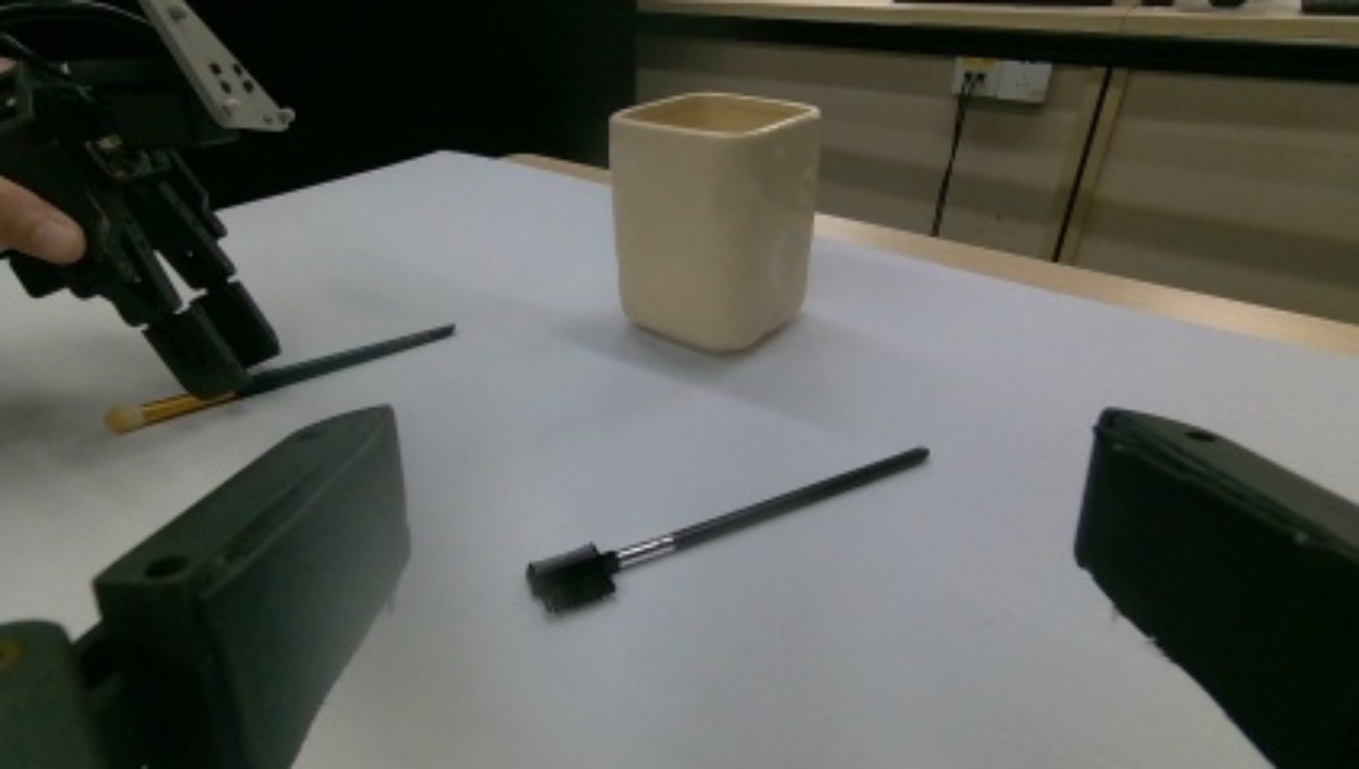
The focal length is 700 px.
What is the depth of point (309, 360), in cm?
34.9
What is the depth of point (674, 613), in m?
0.217
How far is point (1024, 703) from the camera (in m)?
0.189
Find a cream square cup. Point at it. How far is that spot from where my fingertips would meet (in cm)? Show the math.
Where the fingertips would meet: at (732, 434), depth ≈ 11.2 cm
Cream square cup: at (716, 222), depth ≈ 30.6 cm
Ahead = object depth - fingertip depth = 30.6 - 11.2 = 19.4 cm
Right of the fingertips ≈ 0.9 cm
Down from the fingertips ≈ -7.9 cm
Straight-line distance = sqrt(ahead^2 + right^2 + down^2) = sqrt(19.4^2 + 0.9^2 + (-7.9)^2) = 21.0 cm
